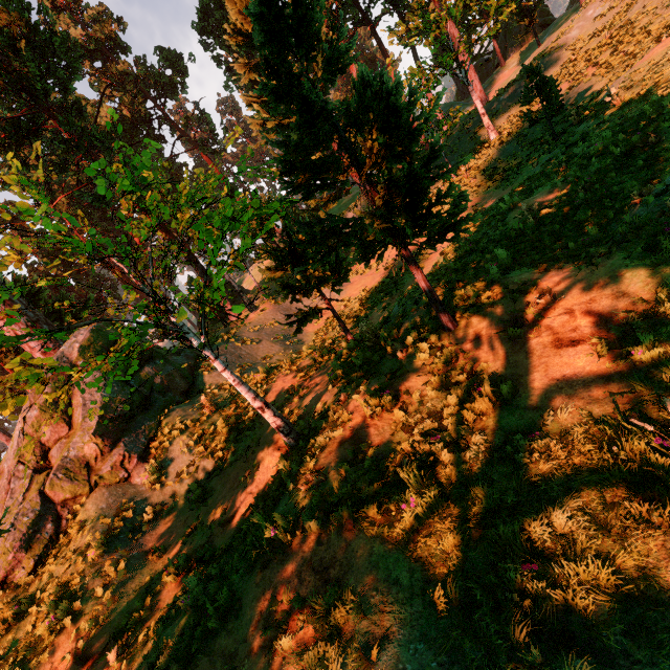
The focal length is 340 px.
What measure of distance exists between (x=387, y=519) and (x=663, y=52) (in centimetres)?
1866

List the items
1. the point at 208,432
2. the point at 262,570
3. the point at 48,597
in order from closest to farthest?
the point at 262,570, the point at 48,597, the point at 208,432

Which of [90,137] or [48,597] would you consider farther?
[90,137]

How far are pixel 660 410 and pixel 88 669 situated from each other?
31.4ft

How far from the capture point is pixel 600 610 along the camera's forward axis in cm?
268

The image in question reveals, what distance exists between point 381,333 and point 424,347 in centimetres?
185

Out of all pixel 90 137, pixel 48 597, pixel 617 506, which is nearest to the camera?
pixel 617 506

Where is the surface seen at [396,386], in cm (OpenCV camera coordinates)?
(125, 106, 682)

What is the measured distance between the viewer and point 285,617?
4.09 meters

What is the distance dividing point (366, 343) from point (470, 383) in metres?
3.97

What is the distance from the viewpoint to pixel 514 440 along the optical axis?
4188 mm

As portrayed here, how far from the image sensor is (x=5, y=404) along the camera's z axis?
5.25 metres

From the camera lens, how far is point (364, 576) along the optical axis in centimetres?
383

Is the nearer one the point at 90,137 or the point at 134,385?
the point at 134,385

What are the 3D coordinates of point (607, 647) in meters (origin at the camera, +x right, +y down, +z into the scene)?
(2.02, 2.31, 2.48)

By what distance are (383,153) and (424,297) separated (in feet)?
12.5

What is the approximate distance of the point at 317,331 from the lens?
60.6 ft

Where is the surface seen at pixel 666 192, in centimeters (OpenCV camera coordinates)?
(554, -239, 561)

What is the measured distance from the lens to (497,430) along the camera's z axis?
15.4 ft

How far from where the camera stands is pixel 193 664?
4625mm

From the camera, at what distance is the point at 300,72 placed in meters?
4.82

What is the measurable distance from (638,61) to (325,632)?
21737mm

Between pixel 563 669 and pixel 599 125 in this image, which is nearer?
pixel 563 669
